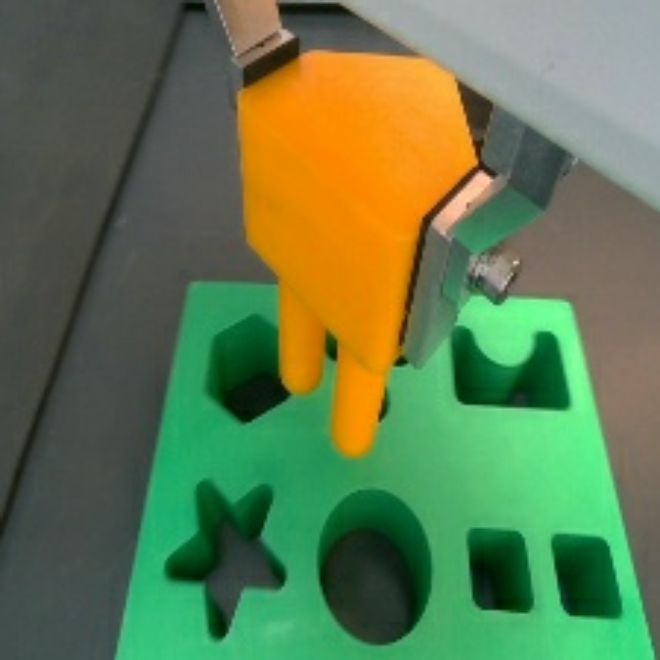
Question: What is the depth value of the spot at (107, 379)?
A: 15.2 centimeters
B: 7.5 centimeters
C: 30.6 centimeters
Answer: C

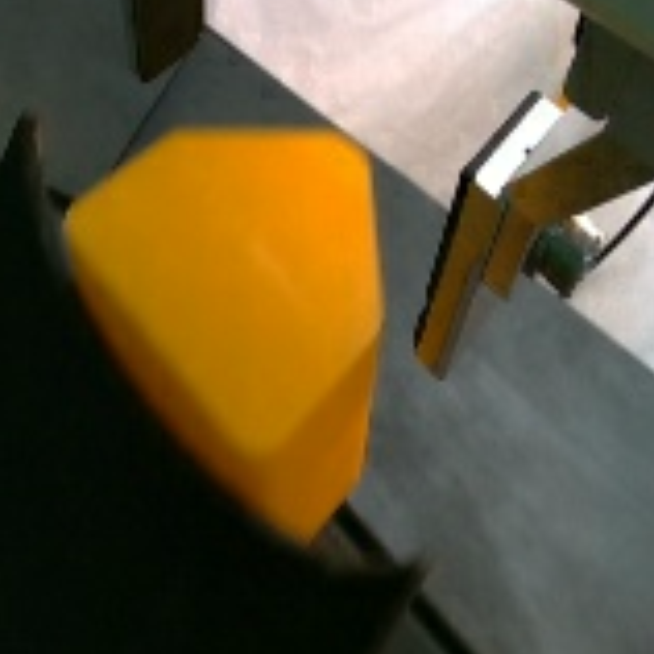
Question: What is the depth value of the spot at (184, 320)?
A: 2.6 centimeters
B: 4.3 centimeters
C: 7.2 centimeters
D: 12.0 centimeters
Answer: D

